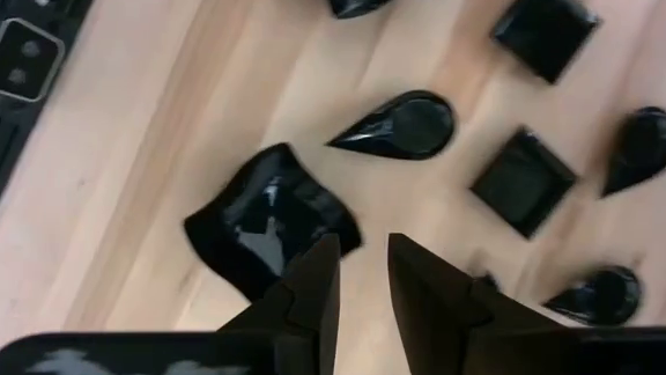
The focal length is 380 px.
[request] How long would a straight line from pixel (312, 123) to the wavy plate located at (271, 220) be?
1: 7.9 centimeters
2: 5.0 centimeters
3: 3.2 centimeters
[reply] 1
[request] How far into the scene is the wavy plate located at (271, 220), counting from the camera?
1: 49.1 centimeters
2: 23.1 centimeters
[reply] 2
[request] how far away is pixel (312, 123) from the camera in this shot
1: 11.9 centimeters
2: 26.9 centimeters
3: 17.9 centimeters
[reply] 2
[request] How far does the camera sit from pixel (653, 258)?
1: 29.3 centimeters
2: 55.0 centimeters
3: 15.6 centimeters
4: 8.3 centimeters
[reply] 1
[request] Determine the distance from pixel (629, 60) to pixel (493, 251).
1: 18.2 centimeters
2: 27.7 centimeters
[reply] 1
[request] At what distance from the camera does pixel (493, 251) appear?
1: 15.0 centimeters
2: 4.3 centimeters
3: 8.0 centimeters
4: 28.2 centimeters
[reply] 4
[request] Pixel (653, 258) and pixel (44, 178): distance?
1: 45.8 centimeters
2: 99.2 centimeters
3: 21.2 centimeters
[reply] 1
[request] what depth is pixel (629, 60) at
1: 47.3 centimeters
2: 28.7 centimeters
[reply] 2
